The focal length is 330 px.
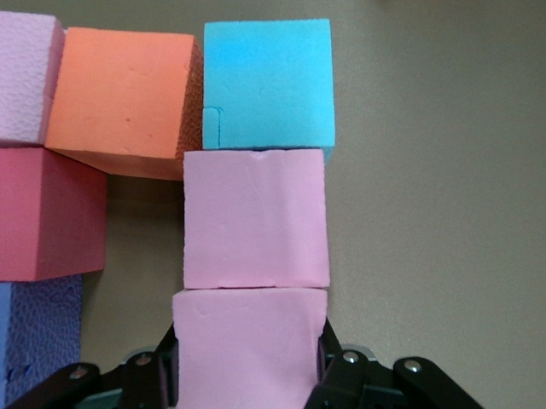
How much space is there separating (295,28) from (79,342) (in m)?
0.209

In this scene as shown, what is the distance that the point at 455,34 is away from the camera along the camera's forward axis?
21.3 cm

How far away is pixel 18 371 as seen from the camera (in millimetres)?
144

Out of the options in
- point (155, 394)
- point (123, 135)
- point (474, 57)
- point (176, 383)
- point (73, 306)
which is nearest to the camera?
point (155, 394)

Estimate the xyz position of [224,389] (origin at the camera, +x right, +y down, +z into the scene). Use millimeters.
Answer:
(-19, 69, 123)

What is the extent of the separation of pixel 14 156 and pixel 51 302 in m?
0.075

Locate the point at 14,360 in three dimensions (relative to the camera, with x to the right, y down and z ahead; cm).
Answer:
(-11.2, 6.7, 14.1)

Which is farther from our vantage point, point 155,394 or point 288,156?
point 288,156

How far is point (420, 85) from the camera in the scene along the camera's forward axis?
8.22 inches

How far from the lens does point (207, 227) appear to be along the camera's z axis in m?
0.140

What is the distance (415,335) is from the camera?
19.1 cm

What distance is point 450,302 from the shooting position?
19.3 cm

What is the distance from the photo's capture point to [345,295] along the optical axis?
0.637 feet

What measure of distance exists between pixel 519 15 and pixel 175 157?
0.237 meters

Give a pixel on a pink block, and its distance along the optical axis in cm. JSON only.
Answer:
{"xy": [247, 345], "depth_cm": 12.5}

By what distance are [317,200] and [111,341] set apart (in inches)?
5.92

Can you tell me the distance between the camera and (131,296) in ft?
0.643

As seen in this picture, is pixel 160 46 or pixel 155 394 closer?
pixel 155 394
